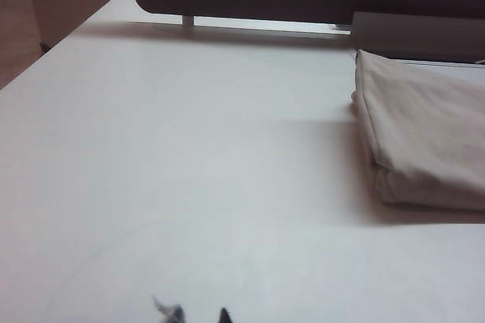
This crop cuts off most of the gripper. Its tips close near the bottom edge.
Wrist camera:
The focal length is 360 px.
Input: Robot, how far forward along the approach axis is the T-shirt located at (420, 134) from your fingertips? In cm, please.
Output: about 25.5 centimeters
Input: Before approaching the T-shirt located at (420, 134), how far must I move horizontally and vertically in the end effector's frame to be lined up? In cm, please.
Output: 18.0 centimeters right; 5.3 centimeters down
